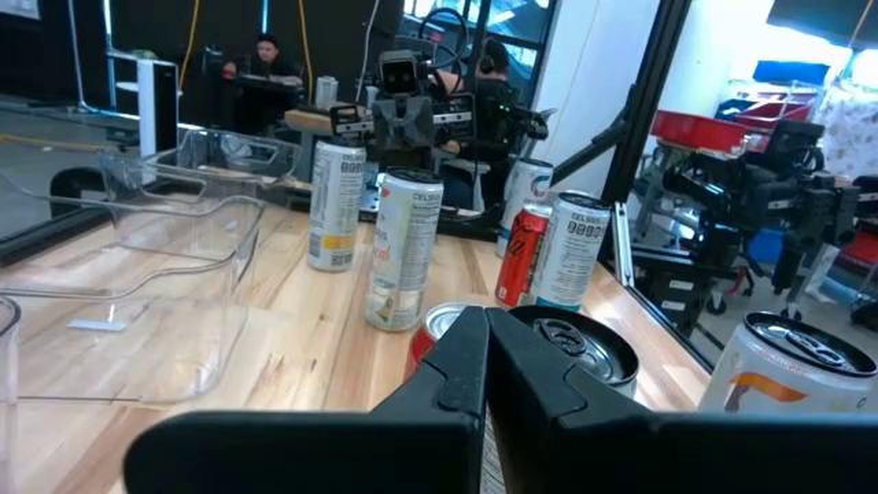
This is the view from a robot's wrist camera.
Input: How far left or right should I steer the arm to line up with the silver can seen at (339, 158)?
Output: left by 11.6 cm
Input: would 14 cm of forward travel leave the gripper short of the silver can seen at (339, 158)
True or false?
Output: true
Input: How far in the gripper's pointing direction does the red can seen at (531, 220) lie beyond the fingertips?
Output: 38.3 cm
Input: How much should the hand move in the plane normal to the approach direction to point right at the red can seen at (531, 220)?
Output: right by 8.7 cm; down by 8.2 cm
